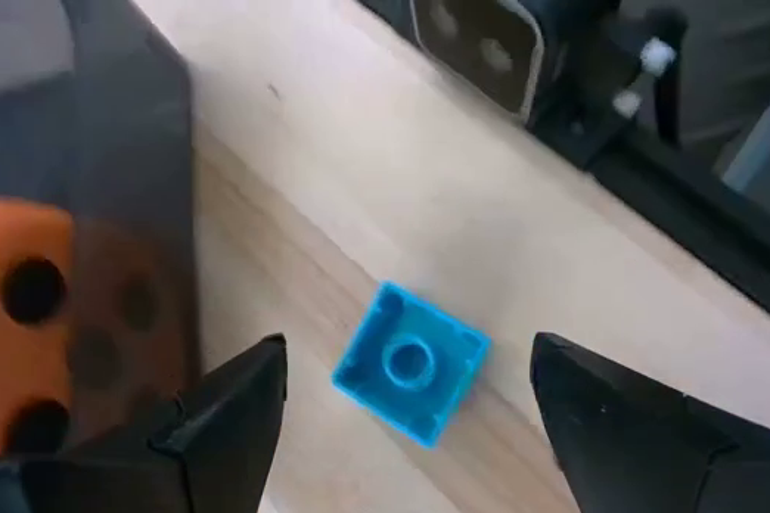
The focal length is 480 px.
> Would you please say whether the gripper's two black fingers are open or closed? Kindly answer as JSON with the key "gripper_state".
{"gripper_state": "open"}
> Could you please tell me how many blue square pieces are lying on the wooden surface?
Just one.
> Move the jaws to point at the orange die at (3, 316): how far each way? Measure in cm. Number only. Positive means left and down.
[8.7, -1.2]
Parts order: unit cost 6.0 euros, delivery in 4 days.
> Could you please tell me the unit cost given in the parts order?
6.0 euros.
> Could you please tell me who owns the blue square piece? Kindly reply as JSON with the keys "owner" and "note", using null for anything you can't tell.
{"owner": null, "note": "The photo can't show who owns it."}
